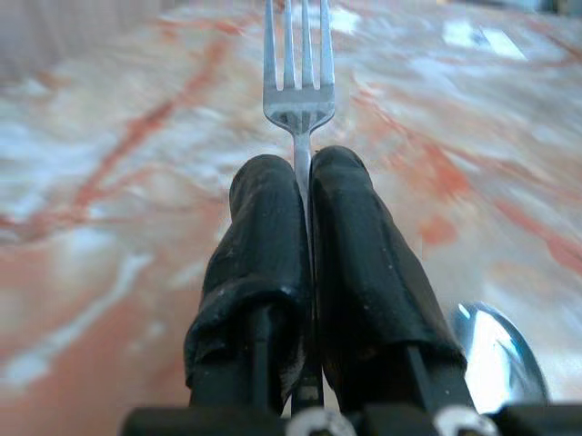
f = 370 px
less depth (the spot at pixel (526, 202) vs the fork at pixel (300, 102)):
The fork at pixel (300, 102)
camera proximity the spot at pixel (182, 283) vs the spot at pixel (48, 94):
The spot at pixel (182, 283)
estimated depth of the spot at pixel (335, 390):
7cm
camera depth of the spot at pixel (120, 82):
33cm
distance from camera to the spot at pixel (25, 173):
23cm
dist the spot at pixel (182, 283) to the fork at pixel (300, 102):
11cm
